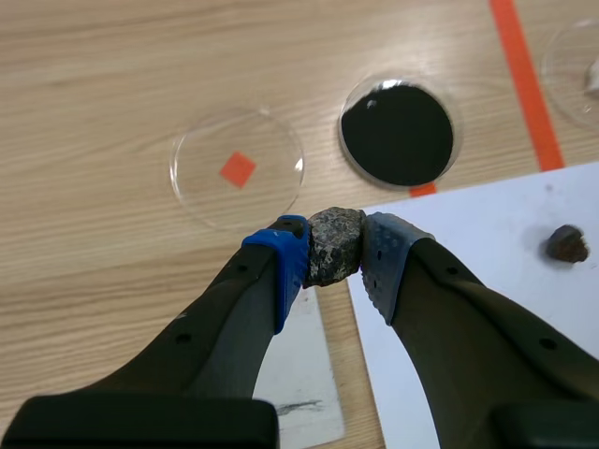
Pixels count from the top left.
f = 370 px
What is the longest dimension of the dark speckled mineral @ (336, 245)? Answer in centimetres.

around 3.0 centimeters

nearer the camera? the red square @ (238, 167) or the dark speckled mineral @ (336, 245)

the dark speckled mineral

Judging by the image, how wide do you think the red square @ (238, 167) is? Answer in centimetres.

around 1.9 centimeters

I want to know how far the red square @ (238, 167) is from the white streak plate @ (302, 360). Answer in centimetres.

around 13.3 centimeters

